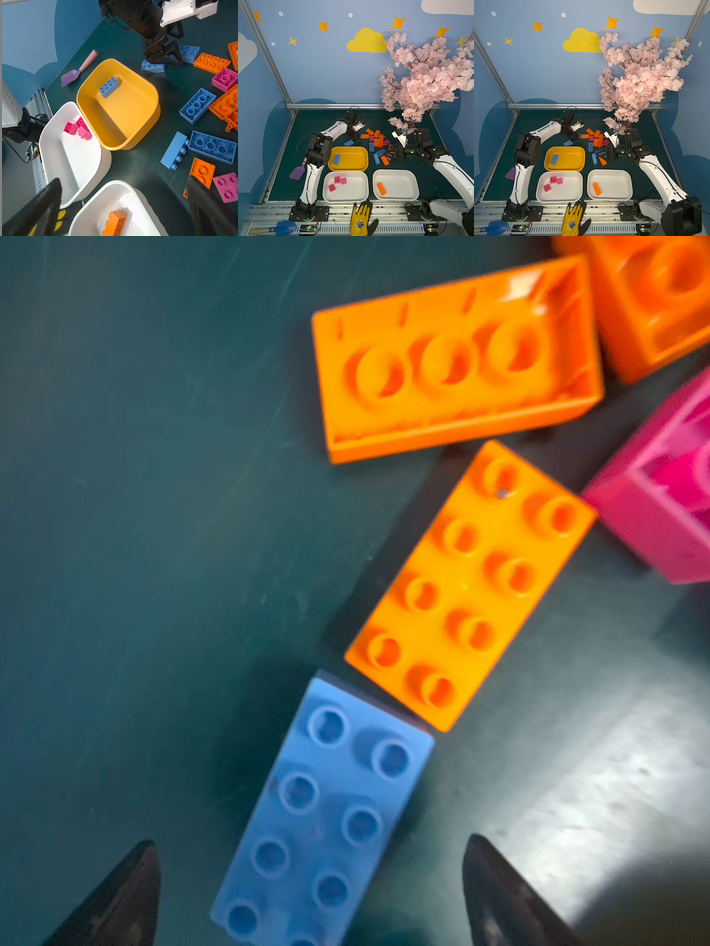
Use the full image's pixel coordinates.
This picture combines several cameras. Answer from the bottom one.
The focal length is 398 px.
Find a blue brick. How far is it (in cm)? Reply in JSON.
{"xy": [320, 820], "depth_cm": 10.3}
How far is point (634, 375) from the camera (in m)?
0.097
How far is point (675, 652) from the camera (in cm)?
10.3
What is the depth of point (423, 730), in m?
0.102
